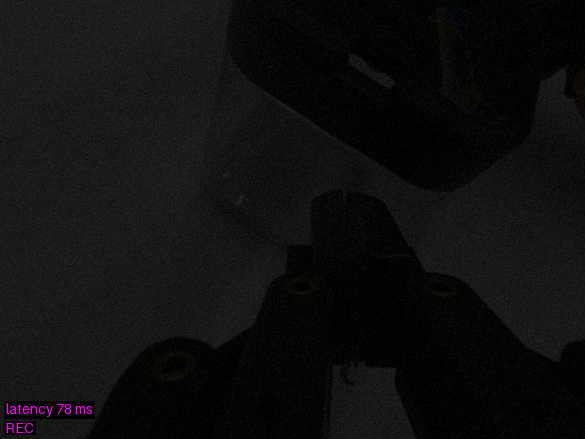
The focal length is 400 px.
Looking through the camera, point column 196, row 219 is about 14.6 centimetres away.
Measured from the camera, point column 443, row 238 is 17.6 centimetres away.
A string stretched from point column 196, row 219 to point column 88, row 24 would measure 10.2 centimetres.
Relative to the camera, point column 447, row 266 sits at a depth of 16.9 centimetres.
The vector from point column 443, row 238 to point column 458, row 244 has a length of 0.8 centimetres.
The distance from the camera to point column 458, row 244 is 17.7 centimetres.
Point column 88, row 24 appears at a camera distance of 17.2 centimetres.
